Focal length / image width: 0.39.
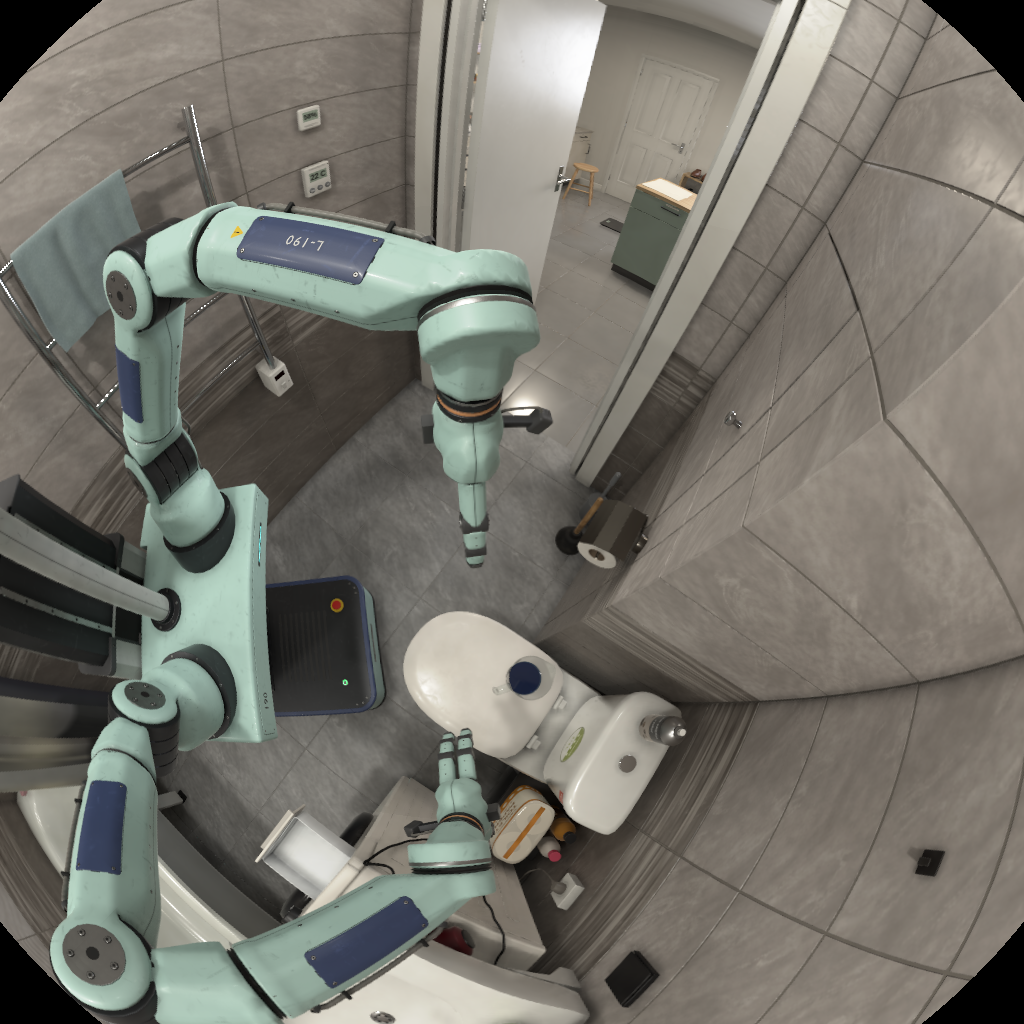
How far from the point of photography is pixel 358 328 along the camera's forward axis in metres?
1.400

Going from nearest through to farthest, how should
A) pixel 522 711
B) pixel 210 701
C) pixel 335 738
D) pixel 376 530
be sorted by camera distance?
1. pixel 210 701
2. pixel 522 711
3. pixel 335 738
4. pixel 376 530

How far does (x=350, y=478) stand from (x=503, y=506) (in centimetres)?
73.2

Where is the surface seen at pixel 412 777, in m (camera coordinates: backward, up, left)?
(-1.259, -1.028, 0.385)

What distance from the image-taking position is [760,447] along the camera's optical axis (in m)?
0.433

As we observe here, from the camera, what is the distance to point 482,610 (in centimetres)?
158.1

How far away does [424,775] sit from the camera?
1.270 meters

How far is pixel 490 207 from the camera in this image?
121.5 cm

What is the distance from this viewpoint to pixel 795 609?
1.328 ft

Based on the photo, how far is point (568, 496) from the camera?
185.4 cm

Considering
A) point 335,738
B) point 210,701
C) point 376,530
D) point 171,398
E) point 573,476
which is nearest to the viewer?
point 171,398

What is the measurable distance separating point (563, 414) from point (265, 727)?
191.2 cm

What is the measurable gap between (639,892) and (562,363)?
2.395 m

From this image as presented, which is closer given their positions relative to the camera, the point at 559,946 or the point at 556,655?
the point at 559,946

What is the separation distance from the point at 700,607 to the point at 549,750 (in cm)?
79.6

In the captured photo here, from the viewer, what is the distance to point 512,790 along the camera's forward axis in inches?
42.24

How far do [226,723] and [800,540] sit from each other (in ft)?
2.868

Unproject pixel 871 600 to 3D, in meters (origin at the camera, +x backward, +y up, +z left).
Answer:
(-0.306, -0.099, -0.403)

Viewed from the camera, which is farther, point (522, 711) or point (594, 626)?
point (522, 711)

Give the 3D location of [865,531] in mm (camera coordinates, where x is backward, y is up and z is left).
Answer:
(-263, -18, -328)

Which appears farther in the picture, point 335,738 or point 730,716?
point 335,738

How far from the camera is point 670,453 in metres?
1.184

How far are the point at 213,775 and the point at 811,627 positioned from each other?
6.760 ft
